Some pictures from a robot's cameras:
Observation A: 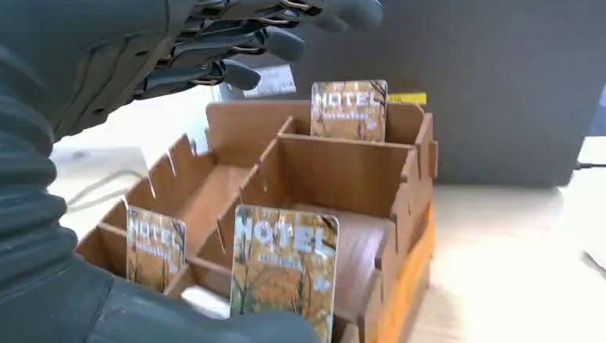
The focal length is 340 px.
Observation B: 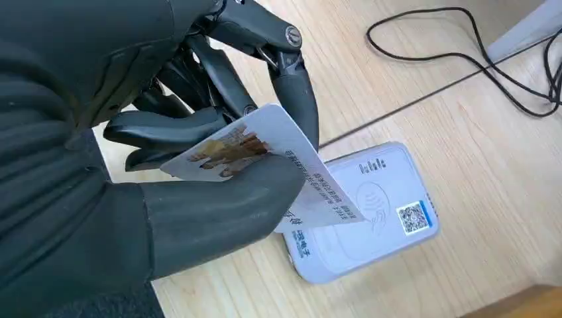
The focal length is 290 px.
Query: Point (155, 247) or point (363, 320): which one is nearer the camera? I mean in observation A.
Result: point (363, 320)
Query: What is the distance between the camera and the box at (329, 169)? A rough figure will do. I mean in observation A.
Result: 212 millimetres
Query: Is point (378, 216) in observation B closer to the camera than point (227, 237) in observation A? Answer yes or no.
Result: no
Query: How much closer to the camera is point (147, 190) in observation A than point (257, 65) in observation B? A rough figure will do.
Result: 51 millimetres
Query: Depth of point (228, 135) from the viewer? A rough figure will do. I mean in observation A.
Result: 278 millimetres
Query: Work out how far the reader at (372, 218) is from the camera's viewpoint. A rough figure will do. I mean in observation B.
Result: 237 millimetres
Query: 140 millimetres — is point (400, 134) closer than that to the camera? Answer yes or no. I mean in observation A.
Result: no
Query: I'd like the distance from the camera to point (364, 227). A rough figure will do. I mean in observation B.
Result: 234 millimetres
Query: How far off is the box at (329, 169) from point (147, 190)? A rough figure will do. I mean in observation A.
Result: 130 millimetres
